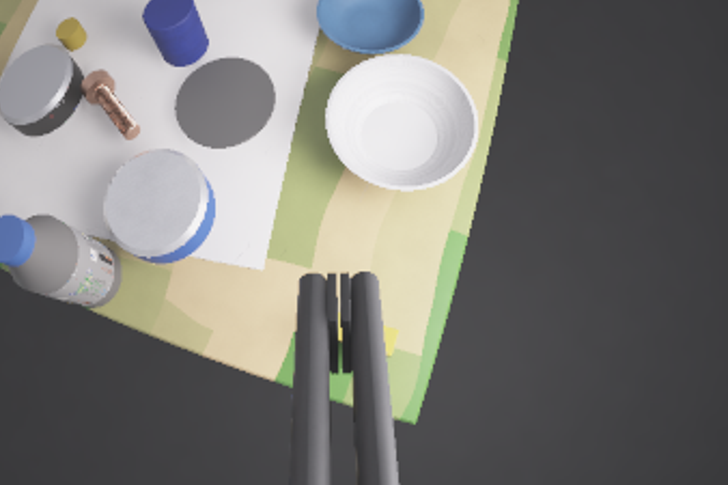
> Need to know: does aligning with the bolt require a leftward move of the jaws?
Yep
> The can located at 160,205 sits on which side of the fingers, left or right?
left
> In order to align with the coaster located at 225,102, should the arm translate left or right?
left
